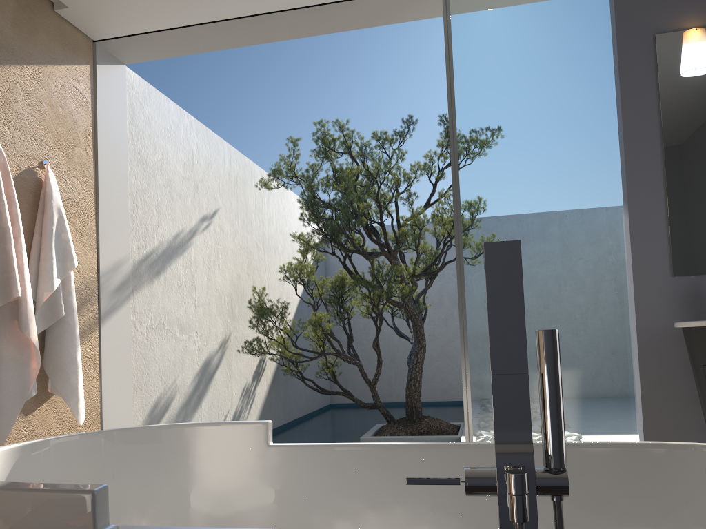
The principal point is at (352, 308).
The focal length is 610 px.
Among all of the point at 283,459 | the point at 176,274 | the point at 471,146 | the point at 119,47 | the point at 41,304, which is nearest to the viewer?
the point at 283,459

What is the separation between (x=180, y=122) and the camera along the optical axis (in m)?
5.14

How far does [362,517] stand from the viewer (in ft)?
5.92

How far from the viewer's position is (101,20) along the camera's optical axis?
3.76m

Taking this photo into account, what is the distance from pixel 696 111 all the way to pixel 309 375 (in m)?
6.18

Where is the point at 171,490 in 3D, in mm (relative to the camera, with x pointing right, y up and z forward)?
(-566, -565, 1899)

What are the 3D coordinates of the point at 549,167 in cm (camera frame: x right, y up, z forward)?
(109, 78, 338)

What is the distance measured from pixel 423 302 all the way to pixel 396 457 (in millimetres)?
4948

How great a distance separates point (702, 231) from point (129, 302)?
354 cm

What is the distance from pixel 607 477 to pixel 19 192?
3167mm

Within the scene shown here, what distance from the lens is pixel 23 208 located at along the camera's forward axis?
10.9 ft

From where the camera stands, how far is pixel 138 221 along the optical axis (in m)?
4.42

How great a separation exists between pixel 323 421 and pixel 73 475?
20.3 ft

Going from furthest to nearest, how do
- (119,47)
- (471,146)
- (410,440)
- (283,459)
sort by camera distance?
1. (410,440)
2. (119,47)
3. (471,146)
4. (283,459)

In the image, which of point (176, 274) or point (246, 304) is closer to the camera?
point (176, 274)

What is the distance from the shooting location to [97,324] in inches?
153

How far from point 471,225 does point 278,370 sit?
4.28 meters

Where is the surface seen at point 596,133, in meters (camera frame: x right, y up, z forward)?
(1.33, 0.96, 3.33)

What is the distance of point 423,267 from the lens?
666 centimetres

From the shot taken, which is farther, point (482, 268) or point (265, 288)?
point (265, 288)

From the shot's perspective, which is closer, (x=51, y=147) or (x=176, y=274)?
(x=51, y=147)

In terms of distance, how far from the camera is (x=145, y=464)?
1890mm

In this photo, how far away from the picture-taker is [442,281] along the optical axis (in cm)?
930
